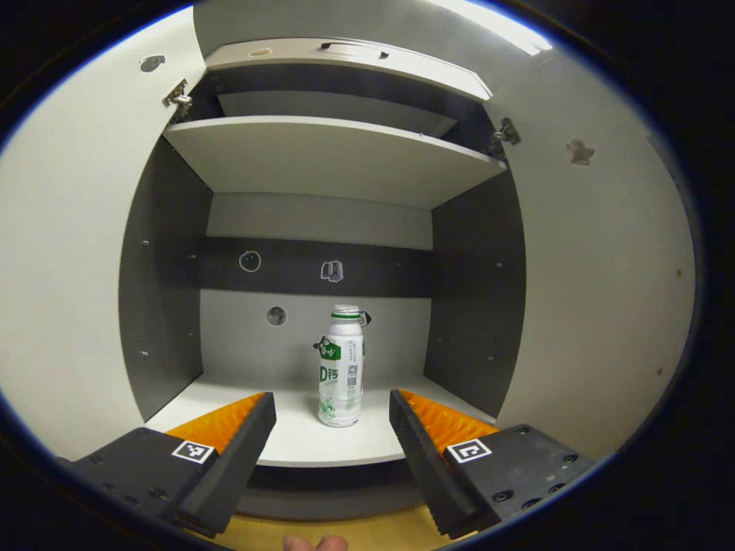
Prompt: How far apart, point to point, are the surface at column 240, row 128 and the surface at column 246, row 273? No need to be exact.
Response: 31 centimetres

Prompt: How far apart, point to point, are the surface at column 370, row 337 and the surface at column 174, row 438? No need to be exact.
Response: 46 centimetres

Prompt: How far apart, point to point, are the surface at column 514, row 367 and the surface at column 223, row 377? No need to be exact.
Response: 53 centimetres

